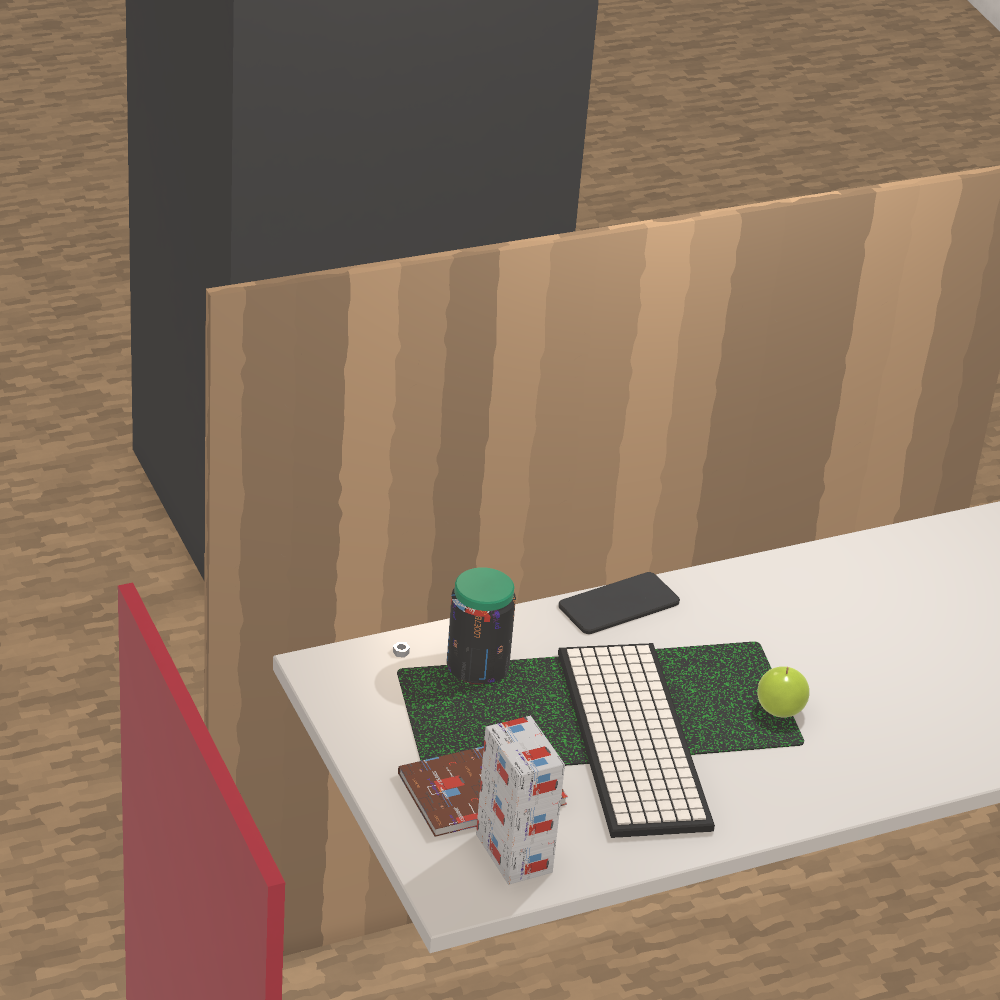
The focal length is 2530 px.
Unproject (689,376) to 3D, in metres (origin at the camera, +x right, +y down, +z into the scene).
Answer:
(0.276, -0.180, 3.683)

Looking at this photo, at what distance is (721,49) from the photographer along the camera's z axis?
690.5 cm

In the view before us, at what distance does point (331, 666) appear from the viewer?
10.904 feet

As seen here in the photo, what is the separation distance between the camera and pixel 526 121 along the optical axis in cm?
434.1

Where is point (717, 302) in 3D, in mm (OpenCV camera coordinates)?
(312, -283, 3624)

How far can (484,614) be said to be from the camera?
10.626ft

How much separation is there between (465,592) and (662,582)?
1.246ft

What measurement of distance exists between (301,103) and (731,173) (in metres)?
2.365

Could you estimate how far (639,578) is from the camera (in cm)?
351.5

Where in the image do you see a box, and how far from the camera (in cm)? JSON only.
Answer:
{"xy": [519, 799], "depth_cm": 293.6}

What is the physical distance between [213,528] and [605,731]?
64.0 centimetres

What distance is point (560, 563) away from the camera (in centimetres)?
379.0

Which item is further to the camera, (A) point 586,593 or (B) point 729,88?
(B) point 729,88

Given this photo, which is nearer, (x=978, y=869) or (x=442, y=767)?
(x=442, y=767)

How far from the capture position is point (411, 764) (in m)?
3.154

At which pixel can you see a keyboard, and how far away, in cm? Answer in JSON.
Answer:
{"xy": [634, 741], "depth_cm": 321.8}

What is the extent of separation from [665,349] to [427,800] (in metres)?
0.856

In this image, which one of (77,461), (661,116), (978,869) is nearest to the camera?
(978,869)

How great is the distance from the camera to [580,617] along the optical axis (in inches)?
135.17
